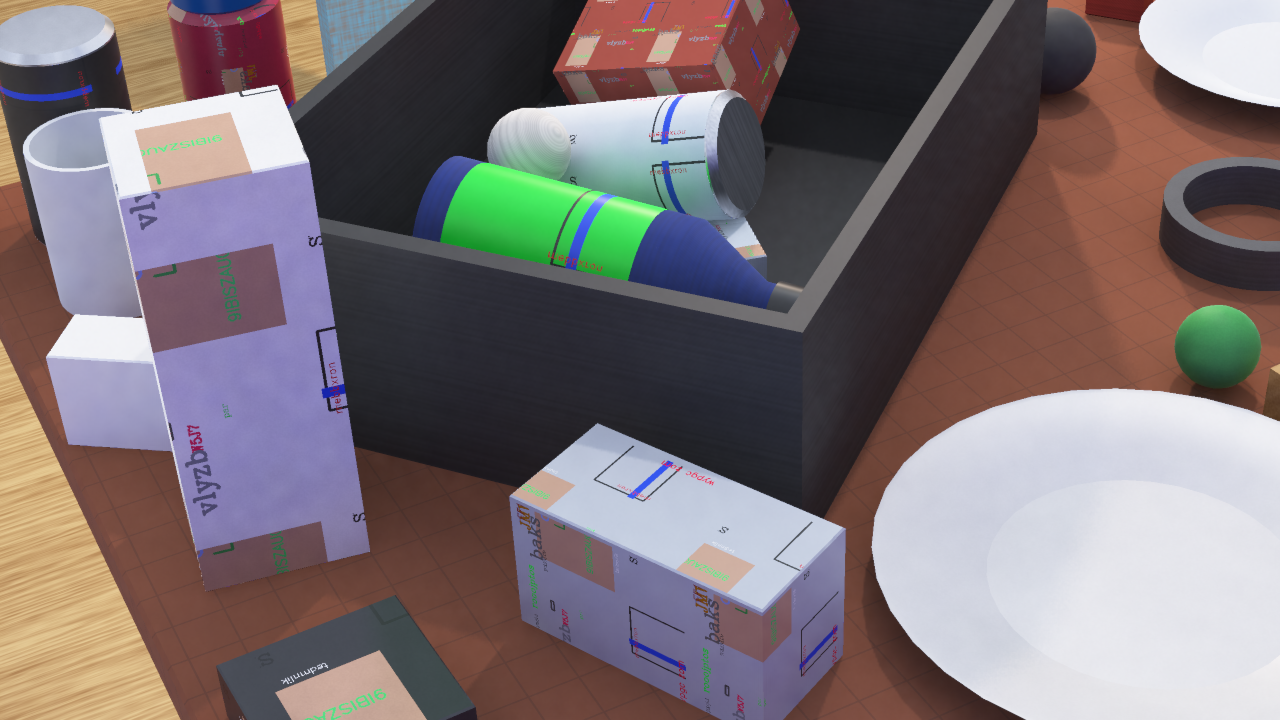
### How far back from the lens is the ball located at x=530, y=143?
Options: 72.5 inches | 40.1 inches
40.1 inches

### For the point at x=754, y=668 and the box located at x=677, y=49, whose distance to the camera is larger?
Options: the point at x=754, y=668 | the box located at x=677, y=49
the box located at x=677, y=49

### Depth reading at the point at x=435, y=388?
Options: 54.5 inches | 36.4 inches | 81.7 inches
36.4 inches

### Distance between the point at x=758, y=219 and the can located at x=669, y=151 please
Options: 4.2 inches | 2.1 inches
4.2 inches

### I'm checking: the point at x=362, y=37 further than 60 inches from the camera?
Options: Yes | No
Yes

